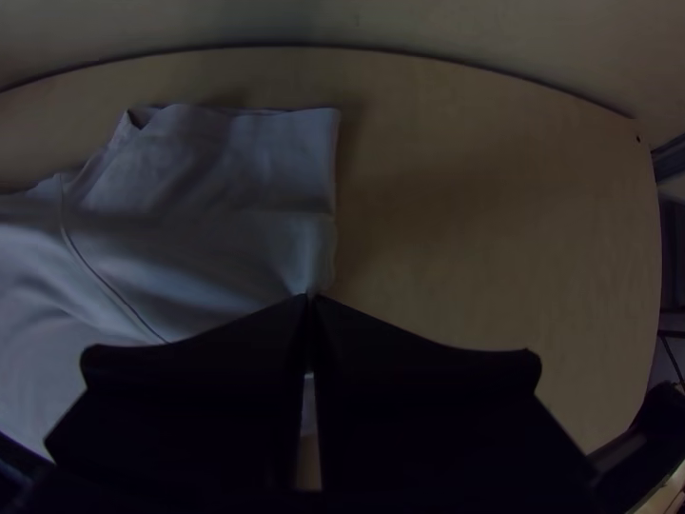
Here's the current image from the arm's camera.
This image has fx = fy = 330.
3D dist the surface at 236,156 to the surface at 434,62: 15.4 centimeters.
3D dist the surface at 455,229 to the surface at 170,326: 16.8 centimeters.
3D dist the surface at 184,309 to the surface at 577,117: 31.1 centimeters.
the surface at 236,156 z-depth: 17.0 centimeters.
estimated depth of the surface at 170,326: 14.7 centimeters.
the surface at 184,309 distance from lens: 14.9 centimeters.
